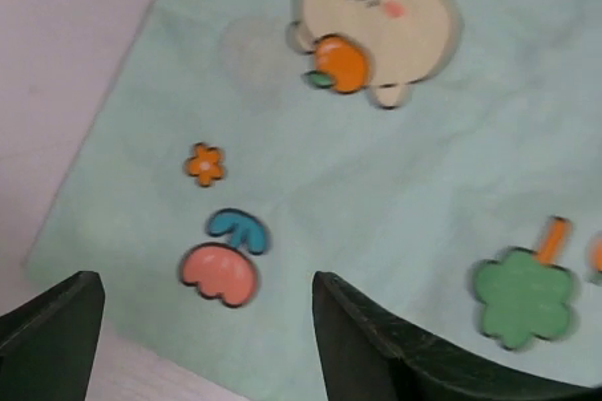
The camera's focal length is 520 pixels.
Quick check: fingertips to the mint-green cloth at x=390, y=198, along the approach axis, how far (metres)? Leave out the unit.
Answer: 0.064
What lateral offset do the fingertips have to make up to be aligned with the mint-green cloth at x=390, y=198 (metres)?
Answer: right by 0.076
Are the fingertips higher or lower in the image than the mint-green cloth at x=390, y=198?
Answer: lower
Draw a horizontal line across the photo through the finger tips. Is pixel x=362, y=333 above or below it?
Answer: below
